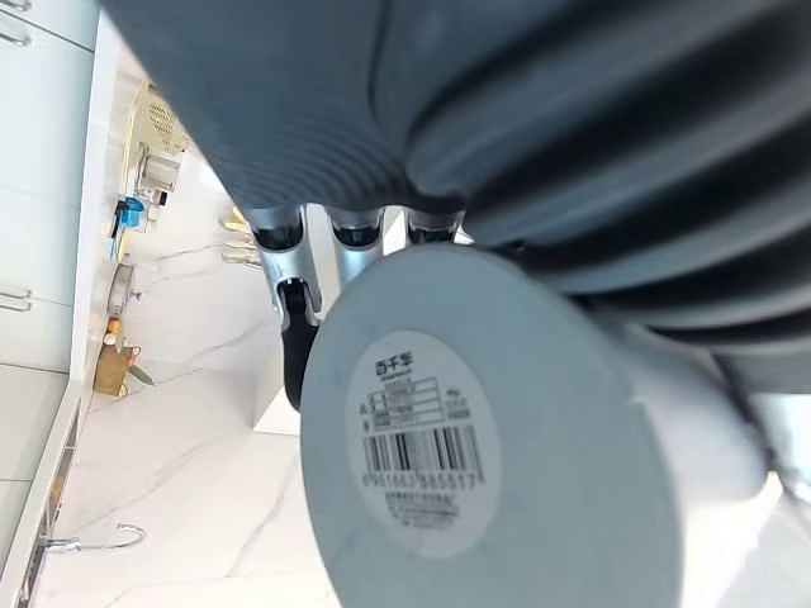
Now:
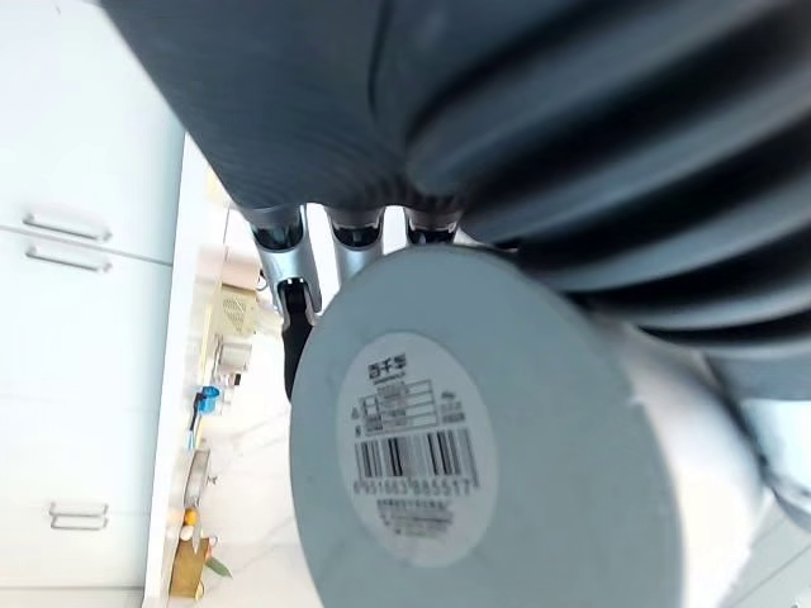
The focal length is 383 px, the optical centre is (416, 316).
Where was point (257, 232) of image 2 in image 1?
on the gripper
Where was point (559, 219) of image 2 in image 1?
on the gripper
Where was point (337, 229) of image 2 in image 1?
on the gripper
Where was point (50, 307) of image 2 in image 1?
out of view
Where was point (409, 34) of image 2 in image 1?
on the gripper
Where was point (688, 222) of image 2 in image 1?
on the gripper
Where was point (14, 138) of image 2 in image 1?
out of view
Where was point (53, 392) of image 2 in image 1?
out of view
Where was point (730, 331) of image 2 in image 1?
on the gripper
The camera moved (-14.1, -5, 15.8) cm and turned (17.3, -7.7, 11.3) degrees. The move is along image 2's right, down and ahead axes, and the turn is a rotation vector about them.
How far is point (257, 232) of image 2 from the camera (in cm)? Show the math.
Match in image 1: it moves with the camera, so can't triangulate
Depth ~ 10.8 cm
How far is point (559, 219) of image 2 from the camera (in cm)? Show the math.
Match in image 1: it moves with the camera, so can't triangulate
Depth ~ 6.1 cm
